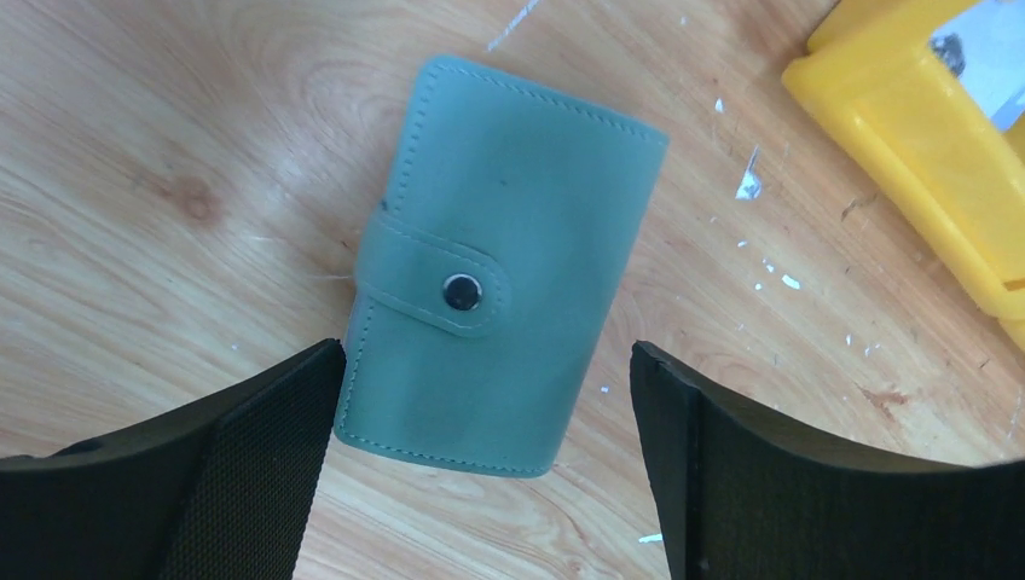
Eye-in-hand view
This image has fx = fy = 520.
**Question:** Should a rope on the yellow bin at (884, 96) be pulled leftwards to centre it in the frame?
**Answer:** Yes.

**Question:** Would you need to subtract from the yellow bin at (884, 96)'s x-coordinate to reach the centre's x?
**Answer:** Yes.

